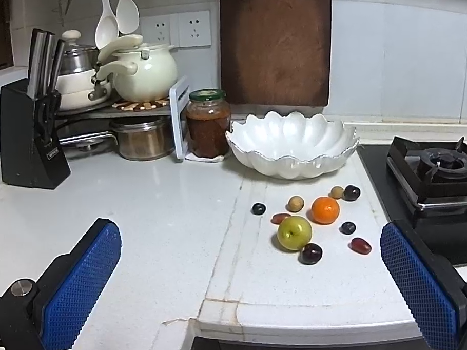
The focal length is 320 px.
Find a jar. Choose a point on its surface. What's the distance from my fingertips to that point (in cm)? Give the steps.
Where the fingertips would meet: at (250, 213), depth: about 13.1 cm
Jar: at (207, 130), depth: about 68.8 cm
Ahead = object depth - fingertip depth = 68.8 - 13.1 = 55.7 cm
Right of the fingertips: about -9.5 cm
Down from the fingertips: about -3.6 cm
Total distance = sqrt(ahead^2 + right^2 + down^2) = sqrt(55.7^2 + (-9.5)^2 + (-3.6)^2) = 56.6 cm
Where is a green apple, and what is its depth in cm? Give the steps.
Position in the image: (294, 233)
Edge pixels: (276, 233), (312, 233)
Span in pixels = 312 - 276 = 36 px
True span: about 4.8 cm
Depth = focal length * true span / span in pixels = 320 * 4.8 / 36 = 42.7 cm
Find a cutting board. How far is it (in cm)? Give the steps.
Position in the image: (276, 26)
Edge pixels: (219, 31), (330, 31)
Span in pixels = 330 - 219 = 111 px
True span: about 26.7 cm
Depth = focal length * true span / span in pixels = 320 * 26.7 / 111 = 77.0 cm
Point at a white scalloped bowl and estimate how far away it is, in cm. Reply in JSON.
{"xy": [293, 144], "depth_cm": 75.6}
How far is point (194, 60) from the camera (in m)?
0.80
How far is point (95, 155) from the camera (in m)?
0.75
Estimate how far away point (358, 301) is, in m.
0.32
